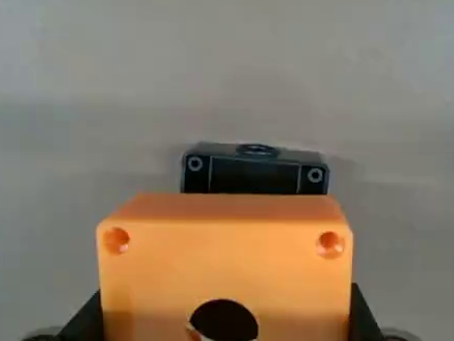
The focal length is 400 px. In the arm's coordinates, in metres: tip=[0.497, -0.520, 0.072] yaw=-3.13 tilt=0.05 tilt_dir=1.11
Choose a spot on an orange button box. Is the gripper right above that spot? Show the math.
Orange button box: at (223, 297)
Going straight down, the gripper lands at: (232, 292)
Error right in the image ≈ 0.000 m
Error up in the image ≈ 0.016 m
Image right, in the arm's axes = (cos(yaw), sin(yaw)) = (cos(-3.13), sin(-3.13)) = (-1.000, -0.012)
Image up, in the arm's axes = (-sin(yaw), cos(yaw)) = (0.012, -1.000)
Move = error right × image right + error up × image up = 0.000 × (-1.000, -0.012) + 0.016 × (0.012, -1.000) = (0.000, -0.016) m
Target = tip + move = (0.497, -0.520) + (0.000, -0.016) = (0.497, -0.536) m
Distance to move = √(0.000² + (-0.016)²) = 0.016 m
Lined up (within 0.02 m)? 0.016 < 0.02, so yes
